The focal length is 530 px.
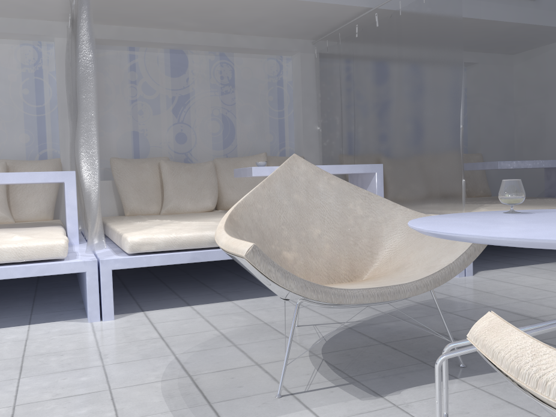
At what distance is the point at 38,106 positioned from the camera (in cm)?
442

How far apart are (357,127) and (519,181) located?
3104 millimetres

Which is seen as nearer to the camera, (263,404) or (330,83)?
(263,404)

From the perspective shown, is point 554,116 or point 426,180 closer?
point 426,180

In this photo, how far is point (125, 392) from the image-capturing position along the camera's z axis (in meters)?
1.66

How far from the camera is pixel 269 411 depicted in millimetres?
1491

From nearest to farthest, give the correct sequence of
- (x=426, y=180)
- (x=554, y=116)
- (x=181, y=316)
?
1. (x=181, y=316)
2. (x=426, y=180)
3. (x=554, y=116)

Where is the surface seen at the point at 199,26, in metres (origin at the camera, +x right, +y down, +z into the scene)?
(-0.68, -1.57, 4.56)

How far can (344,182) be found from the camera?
226cm

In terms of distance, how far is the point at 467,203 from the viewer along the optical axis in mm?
4535

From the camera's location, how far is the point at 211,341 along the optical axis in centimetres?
217

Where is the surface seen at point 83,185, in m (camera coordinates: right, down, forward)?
(-0.94, -0.11, 2.56)

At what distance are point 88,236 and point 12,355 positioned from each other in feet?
2.11

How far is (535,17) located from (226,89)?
2924 millimetres

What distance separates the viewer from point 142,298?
305 cm

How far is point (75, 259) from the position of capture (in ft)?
8.42

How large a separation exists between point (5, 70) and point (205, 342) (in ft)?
11.0

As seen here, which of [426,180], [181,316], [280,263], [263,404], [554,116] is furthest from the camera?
[554,116]

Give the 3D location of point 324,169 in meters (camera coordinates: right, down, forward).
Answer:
(0.34, -0.29, 3.89)

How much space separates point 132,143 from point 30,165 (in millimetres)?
888

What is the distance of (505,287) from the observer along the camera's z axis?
304 cm

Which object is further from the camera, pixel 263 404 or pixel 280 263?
pixel 280 263

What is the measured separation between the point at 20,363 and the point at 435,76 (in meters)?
2.95
